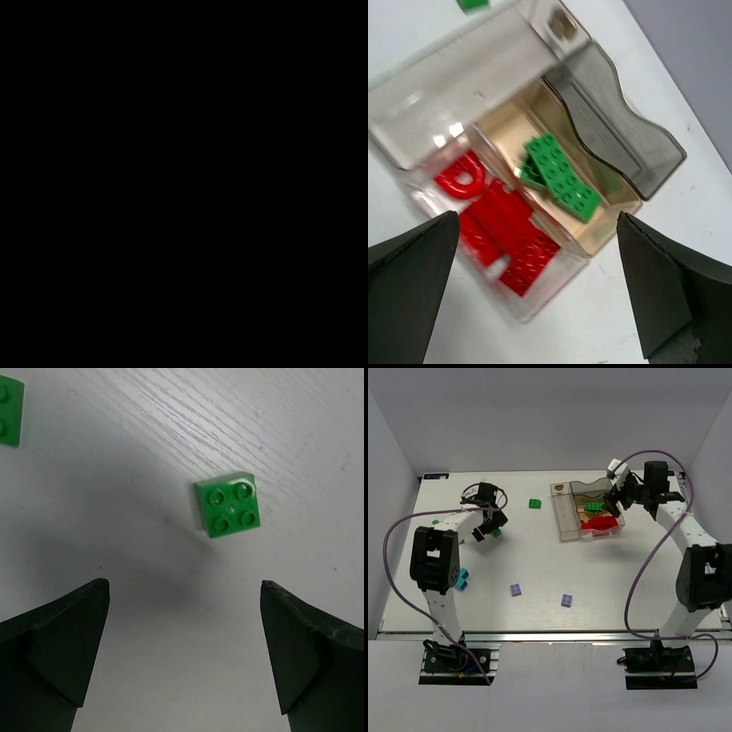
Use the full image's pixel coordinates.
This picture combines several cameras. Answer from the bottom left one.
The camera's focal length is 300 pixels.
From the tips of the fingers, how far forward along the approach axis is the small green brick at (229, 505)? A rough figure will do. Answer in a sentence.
In the gripper's forward direction, the gap from the tips to the small green brick at (229, 505) measures 0.05 m.

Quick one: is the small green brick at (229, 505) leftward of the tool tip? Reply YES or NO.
NO

